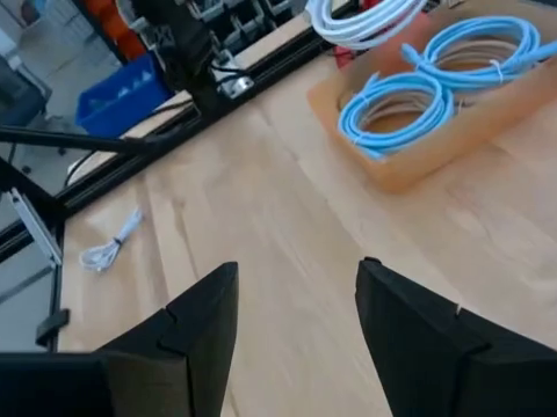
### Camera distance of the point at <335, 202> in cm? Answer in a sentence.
From the viewpoint of this photo, the point at <335, 202> is 46.6 cm away.

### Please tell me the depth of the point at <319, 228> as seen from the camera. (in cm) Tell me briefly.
The point at <319, 228> is at a depth of 45.2 cm.

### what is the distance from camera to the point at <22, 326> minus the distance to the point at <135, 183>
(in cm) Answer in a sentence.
The camera's distance to the point at <22, 326> is greater than its distance to the point at <135, 183> by 118.6 cm.

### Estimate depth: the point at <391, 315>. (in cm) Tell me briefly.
The point at <391, 315> sits 8.3 cm from the camera.

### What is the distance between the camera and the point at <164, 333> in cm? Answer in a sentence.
The point at <164, 333> has a depth from the camera of 6.3 cm.

